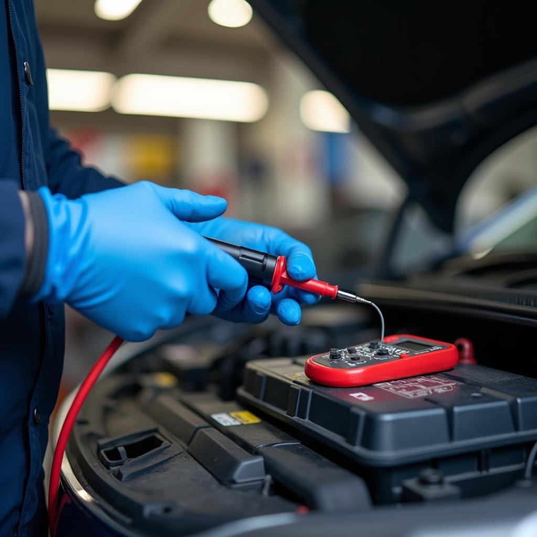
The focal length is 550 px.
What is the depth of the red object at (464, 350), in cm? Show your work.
Opposite edges: (461, 337), (469, 364)
Physical size ≈ 5.0 cm
Size in the image = √((469 - 461)² + (364 - 337)²) = 28 px
Depth = focal length · physical size / size in the image = 550 · 5.0 / 28 = 98.2 cm
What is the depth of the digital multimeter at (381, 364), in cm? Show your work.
Opposite edges: (305, 374), (456, 346)
Physical size ≈ 23.4 cm
Size in the image = √((456 - 305)² + (374 - 346)²) = 154 px
Depth = focal length · physical size / size in the image = 550 · 23.4 / 154 = 83.6 cm
